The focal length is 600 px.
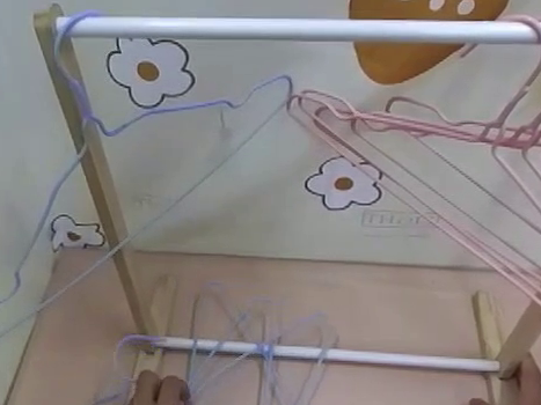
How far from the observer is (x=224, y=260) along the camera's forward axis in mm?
837

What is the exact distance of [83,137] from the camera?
471 mm

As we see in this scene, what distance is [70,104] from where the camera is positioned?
1.492 feet

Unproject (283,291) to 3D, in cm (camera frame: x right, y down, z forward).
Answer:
(1.7, 12.0, 81.0)

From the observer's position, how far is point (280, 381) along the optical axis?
0.715 meters

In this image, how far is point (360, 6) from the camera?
0.545 metres

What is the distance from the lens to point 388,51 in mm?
555

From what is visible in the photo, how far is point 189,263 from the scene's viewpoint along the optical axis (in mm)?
831

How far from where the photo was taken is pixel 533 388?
0.658 m

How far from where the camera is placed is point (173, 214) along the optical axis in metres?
0.769
